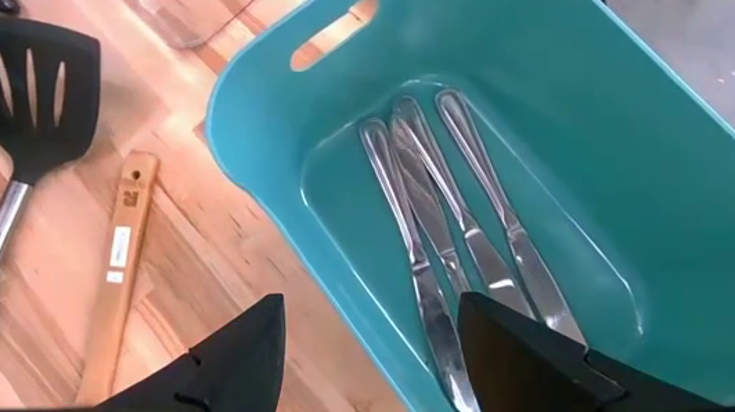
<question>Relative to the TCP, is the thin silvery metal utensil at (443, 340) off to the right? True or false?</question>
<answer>true</answer>
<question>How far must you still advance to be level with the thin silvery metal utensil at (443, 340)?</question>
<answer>15.7 centimeters more.</answer>
